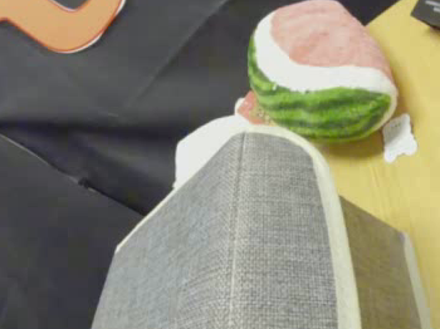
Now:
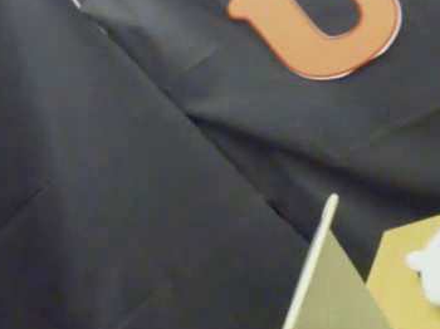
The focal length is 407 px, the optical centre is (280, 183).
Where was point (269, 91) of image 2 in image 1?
[42, 76]
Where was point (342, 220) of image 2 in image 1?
[152, 175]
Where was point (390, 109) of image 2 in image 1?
[144, 59]
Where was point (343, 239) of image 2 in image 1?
[155, 192]
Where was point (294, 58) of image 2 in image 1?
[52, 39]
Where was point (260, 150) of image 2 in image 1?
[57, 135]
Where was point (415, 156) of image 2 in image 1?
[185, 95]
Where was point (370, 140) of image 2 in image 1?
[139, 93]
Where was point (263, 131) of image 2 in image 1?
[50, 116]
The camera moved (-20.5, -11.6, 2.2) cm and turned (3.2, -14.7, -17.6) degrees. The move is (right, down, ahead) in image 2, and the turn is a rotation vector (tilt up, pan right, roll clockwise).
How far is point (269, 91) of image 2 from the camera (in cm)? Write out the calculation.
Same point in image 1: (42, 76)
Lens distortion: too large to triangulate
Depth ~ 88.7 cm
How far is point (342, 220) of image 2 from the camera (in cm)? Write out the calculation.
Same point in image 1: (152, 175)
Lens distortion: too large to triangulate
Depth ~ 101.7 cm
